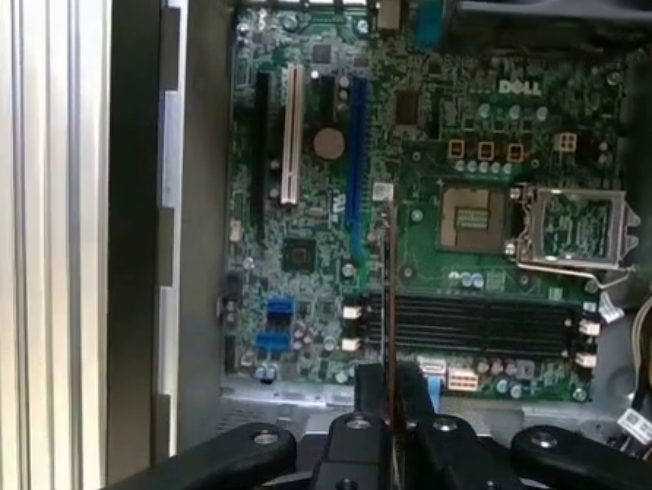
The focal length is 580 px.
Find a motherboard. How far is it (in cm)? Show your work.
Position in the image: (373, 138)
Edge pixels: (229, 188), (626, 206)
Apparent span = sqrt((626 - 229)^2 + (206 - 188)^2) = 397 px
Real span ≈ 24.6 cm
Depth = focal length * real span / apparent span = 580 * 24.6 / 397 = 35.9 cm
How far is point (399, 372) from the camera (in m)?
0.168
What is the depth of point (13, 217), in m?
0.403
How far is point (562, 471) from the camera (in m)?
0.098
